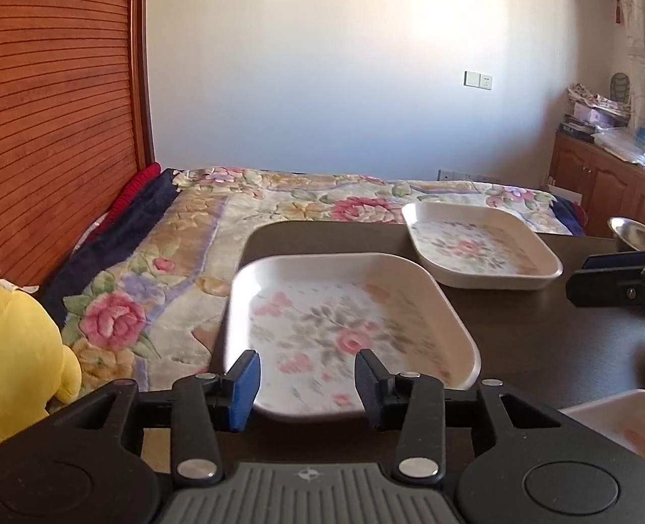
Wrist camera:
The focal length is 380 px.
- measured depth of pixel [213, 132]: 1.9 metres.
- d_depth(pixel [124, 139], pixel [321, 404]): 0.7 metres.
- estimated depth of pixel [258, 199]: 1.1 metres.
